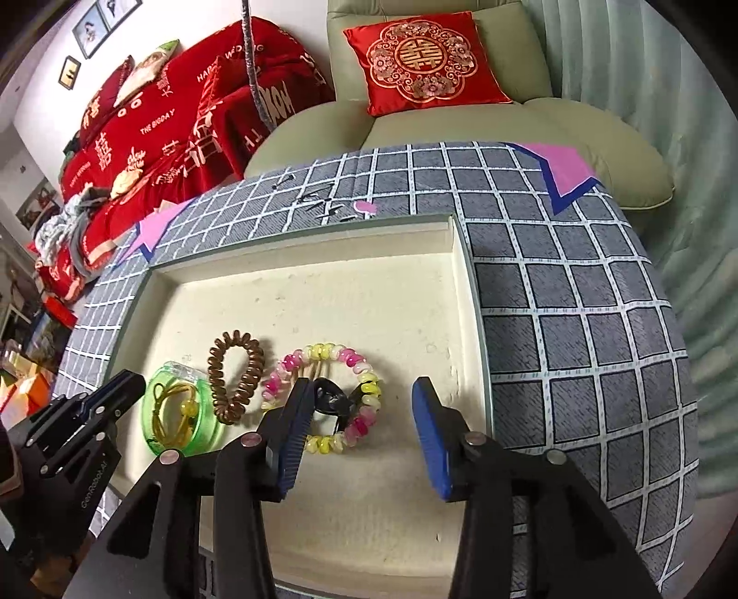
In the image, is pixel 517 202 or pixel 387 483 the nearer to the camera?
pixel 387 483

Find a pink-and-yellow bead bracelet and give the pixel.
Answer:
(364, 377)

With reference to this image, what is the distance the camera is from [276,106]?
0.761 m

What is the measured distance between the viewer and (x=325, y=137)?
51.8cm

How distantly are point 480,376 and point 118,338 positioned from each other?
0.291 meters

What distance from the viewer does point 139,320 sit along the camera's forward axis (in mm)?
217

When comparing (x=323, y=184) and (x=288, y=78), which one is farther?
(x=288, y=78)

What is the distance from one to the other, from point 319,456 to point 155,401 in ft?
0.456

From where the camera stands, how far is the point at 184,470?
6.0 centimetres

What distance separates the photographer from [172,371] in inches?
7.10

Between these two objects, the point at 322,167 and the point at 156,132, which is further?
the point at 156,132

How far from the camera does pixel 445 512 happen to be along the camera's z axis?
0.368 feet

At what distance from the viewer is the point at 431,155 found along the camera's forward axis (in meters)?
0.269

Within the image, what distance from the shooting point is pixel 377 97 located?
2.030 feet

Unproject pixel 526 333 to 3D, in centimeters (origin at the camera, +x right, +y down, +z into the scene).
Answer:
(10.1, 1.1, 15.2)

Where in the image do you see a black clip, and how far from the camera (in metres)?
[330,398], 0.139 metres

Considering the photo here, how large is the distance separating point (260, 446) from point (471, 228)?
20.5 centimetres

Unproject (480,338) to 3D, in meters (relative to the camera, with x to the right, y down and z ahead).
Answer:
(0.056, 0.011, 0.125)

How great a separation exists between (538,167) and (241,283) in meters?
0.319

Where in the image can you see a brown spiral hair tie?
[235,377]
